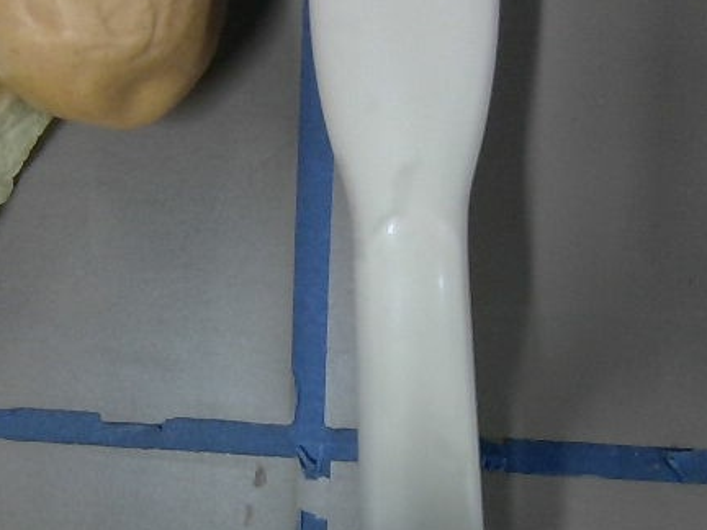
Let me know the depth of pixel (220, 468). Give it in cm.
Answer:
Approximately 22.1 cm.
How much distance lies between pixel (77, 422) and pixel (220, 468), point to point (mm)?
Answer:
~44 mm
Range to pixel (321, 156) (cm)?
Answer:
It's 21.3 cm away.
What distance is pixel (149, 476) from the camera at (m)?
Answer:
0.222 m.
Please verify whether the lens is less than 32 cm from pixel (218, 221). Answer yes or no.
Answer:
Yes
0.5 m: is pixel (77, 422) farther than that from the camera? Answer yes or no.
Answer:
No
